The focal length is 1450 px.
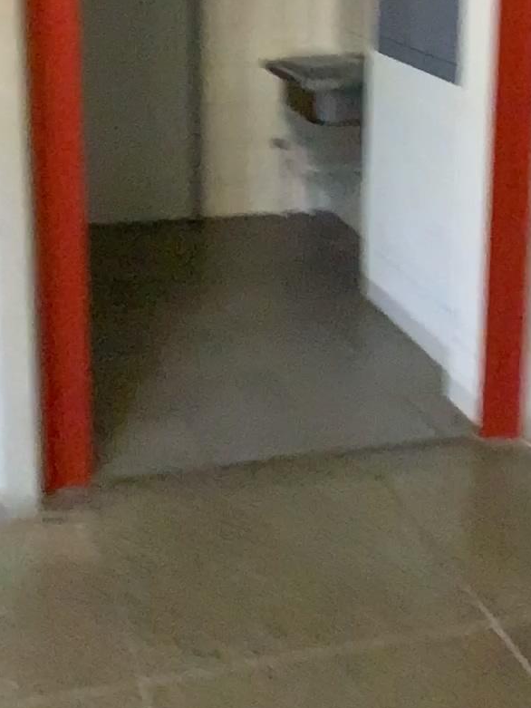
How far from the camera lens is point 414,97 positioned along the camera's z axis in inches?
163

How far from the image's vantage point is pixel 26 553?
3.06 m

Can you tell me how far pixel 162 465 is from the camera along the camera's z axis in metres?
3.47

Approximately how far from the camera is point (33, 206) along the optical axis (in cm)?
306

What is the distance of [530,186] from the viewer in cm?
335

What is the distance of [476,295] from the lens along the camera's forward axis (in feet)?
11.7

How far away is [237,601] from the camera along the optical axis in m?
2.89

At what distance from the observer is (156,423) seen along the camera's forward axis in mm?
3709

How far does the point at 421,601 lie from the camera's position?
9.46ft
